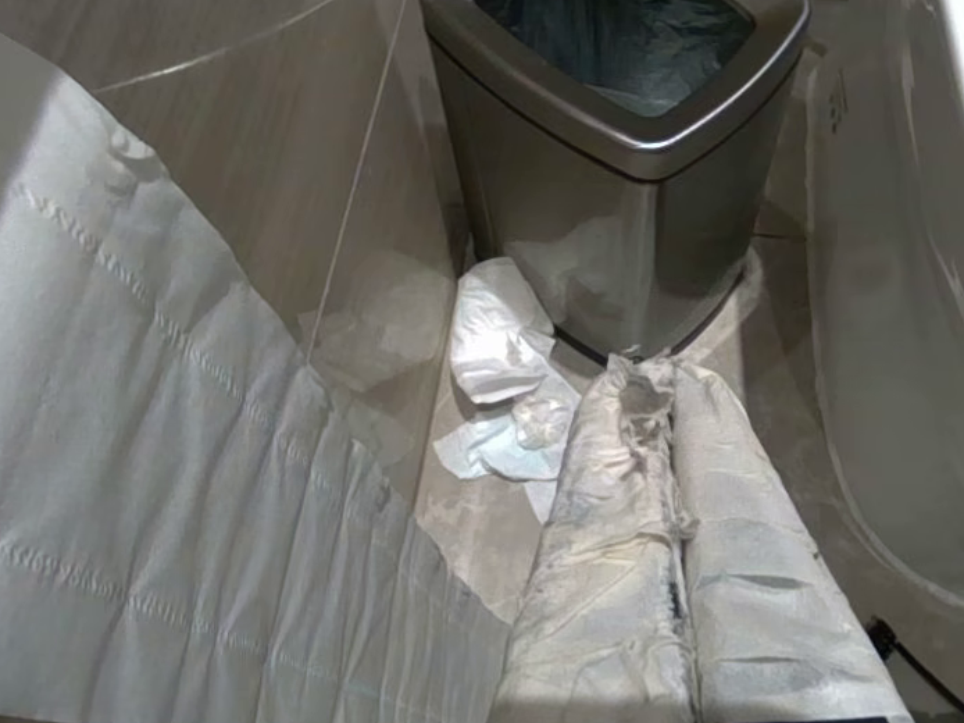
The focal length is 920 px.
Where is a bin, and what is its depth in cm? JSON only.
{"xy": [611, 130], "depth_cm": 51.0}
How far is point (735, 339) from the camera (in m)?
0.789
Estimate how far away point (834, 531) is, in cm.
72.8
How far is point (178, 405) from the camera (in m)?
0.181
